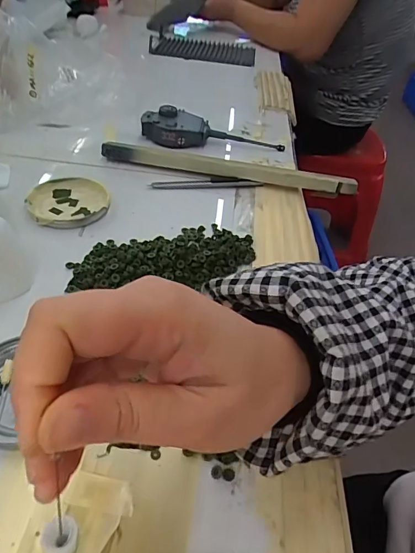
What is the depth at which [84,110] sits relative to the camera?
60.7cm

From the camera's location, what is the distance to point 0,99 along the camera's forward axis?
0.532 m

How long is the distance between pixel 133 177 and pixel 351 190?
24.9cm

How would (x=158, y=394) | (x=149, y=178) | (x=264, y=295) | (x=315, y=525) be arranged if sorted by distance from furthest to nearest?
(x=149, y=178)
(x=315, y=525)
(x=264, y=295)
(x=158, y=394)

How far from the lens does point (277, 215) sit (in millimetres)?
446

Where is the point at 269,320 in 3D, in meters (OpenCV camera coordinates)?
(0.031, 0.022, 0.209)

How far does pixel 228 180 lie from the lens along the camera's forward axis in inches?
19.05

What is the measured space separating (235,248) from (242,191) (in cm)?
11.8

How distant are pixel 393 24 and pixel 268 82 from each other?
0.675 meters

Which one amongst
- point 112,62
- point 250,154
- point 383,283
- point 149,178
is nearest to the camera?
point 383,283

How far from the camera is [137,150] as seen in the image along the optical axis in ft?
1.623

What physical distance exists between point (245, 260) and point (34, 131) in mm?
363

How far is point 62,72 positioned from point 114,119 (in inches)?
3.58

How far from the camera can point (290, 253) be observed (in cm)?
42.5

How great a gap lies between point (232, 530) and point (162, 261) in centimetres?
20.5

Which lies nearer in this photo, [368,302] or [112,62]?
[368,302]

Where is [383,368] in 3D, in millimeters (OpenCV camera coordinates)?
(91, 47, 218)

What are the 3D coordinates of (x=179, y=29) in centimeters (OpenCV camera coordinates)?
(-7.3, -63.3, 108.2)

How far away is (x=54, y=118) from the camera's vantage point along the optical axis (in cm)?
57.4

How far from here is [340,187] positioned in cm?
46.9

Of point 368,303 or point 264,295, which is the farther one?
point 368,303

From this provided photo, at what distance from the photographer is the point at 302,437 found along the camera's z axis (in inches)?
7.41

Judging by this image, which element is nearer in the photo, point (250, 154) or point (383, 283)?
point (383, 283)
